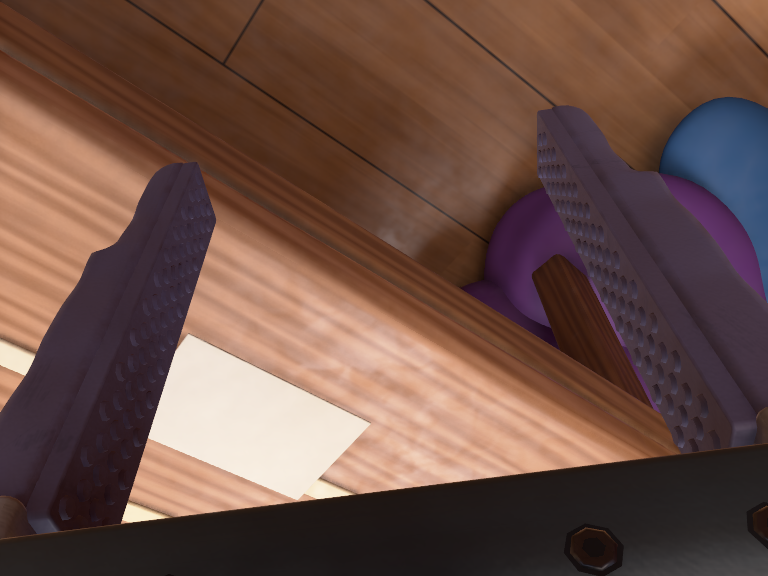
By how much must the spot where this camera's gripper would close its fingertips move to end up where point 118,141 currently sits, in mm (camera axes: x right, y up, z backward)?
(-175, 69, -289)

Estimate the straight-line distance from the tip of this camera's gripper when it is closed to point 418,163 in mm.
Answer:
1099

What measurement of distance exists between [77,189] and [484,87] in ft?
2.790

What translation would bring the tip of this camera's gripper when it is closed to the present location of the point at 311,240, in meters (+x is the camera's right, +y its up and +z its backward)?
(-0.053, 0.007, -0.362)

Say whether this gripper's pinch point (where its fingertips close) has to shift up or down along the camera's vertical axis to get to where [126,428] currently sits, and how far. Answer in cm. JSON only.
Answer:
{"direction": "down", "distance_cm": 5.1}

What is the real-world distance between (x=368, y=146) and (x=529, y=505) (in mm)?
1193

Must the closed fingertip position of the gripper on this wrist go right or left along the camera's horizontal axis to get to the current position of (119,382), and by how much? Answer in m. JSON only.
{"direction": "left", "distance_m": 0.038}

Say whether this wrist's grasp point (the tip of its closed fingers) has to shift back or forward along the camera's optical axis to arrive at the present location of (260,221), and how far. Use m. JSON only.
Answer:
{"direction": "forward", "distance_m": 0.333}

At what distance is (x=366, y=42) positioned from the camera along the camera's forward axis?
111.4 centimetres

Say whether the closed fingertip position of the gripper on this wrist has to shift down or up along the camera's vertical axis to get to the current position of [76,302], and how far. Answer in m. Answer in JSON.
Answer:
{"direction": "down", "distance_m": 0.032}

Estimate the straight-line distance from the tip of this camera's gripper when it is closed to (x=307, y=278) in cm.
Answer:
35.0

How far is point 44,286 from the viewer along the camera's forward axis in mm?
504

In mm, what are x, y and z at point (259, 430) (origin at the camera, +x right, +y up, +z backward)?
(-110, -125, -596)

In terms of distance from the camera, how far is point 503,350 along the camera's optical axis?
61.7 cm

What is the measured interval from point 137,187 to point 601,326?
2.443ft

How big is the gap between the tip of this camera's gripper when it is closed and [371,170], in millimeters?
1099

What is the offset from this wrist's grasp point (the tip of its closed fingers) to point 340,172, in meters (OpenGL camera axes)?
(-0.077, 0.184, -1.082)

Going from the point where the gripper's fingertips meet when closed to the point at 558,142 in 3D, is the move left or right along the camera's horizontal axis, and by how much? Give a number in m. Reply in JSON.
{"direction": "right", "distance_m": 0.040}

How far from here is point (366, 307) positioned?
530 mm

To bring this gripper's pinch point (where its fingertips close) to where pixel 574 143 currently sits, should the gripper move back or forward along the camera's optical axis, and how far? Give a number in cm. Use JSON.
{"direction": "back", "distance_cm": 2.4}
